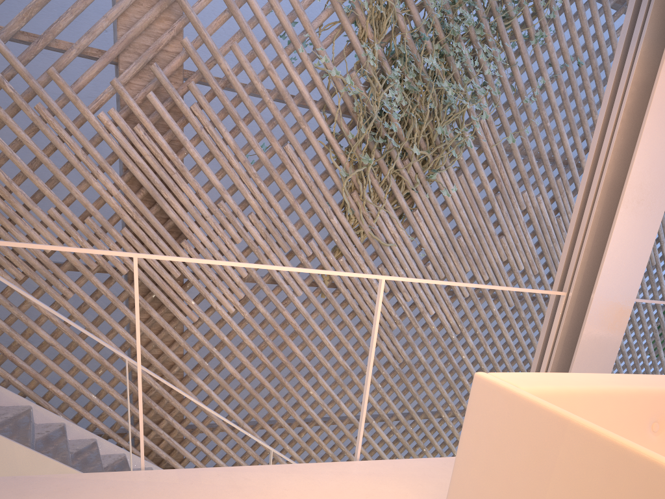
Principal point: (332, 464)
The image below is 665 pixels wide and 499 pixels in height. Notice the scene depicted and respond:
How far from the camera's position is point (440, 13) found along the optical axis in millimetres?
2375

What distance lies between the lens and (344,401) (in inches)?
184

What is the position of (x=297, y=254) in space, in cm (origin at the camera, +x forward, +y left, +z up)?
(260, 17, 102)

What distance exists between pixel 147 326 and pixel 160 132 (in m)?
0.80

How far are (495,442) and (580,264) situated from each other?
0.75m

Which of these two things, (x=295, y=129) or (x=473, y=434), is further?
(x=295, y=129)

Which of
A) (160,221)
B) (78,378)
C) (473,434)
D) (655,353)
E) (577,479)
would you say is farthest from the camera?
(655,353)

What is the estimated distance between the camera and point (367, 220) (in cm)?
269

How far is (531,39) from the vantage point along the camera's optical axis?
269cm

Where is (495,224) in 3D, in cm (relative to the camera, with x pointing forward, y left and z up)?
(310, -95, 139)

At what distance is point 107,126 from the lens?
2070 mm

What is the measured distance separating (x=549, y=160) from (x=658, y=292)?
1.52 metres

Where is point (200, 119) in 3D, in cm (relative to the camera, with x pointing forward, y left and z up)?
(219, 54, 142)

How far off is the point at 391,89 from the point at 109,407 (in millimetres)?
1939

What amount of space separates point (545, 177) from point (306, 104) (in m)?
1.52

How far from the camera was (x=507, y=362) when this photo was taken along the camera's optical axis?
3.51 m

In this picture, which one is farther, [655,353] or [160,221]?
[655,353]

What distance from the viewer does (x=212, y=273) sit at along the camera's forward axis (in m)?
2.46

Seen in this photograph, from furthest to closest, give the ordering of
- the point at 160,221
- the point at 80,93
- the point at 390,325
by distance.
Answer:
the point at 80,93
the point at 390,325
the point at 160,221

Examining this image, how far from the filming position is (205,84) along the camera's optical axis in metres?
2.27

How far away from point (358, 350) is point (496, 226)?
5.40 feet

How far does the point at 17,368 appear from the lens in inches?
91.7

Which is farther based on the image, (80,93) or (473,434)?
(80,93)
